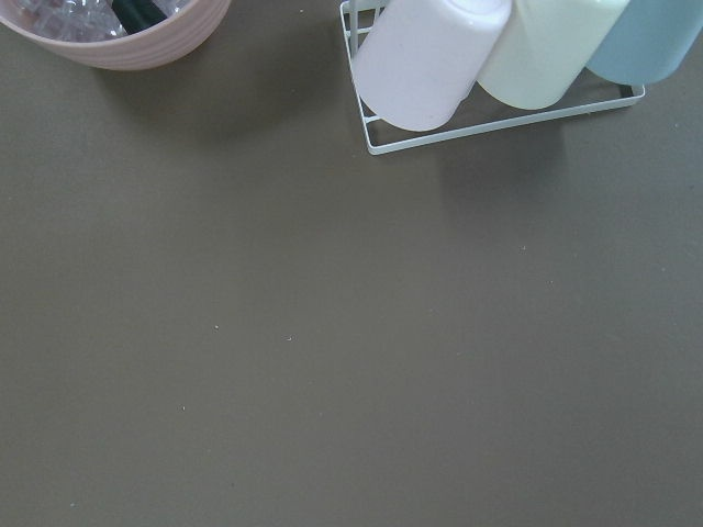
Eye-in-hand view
Input: What's the depth of the point at (604, 154) in this frame, in m? Digits only.
Output: 0.417
Input: How far from the point at (631, 66) is the pink bowl @ (111, 29), in m? Digits only.
Output: 0.370
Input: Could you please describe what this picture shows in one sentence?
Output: A mostly empty grey-brown surface is seen from above, with part of a pink bowl holding clear pieces and a dark object at the top left, and a white wire rack with three pale, rounded containers at the top right.
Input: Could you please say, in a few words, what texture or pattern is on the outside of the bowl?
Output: Fine horizontal ridges
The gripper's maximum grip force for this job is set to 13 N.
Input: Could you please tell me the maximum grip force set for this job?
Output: The maximum grip force is set to 13 N.
Input: The point at (382, 77) vs the pink bowl @ (111, 29), which is nearer the lens?
Output: point at (382, 77)
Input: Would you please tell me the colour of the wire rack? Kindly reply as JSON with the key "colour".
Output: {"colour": "white"}
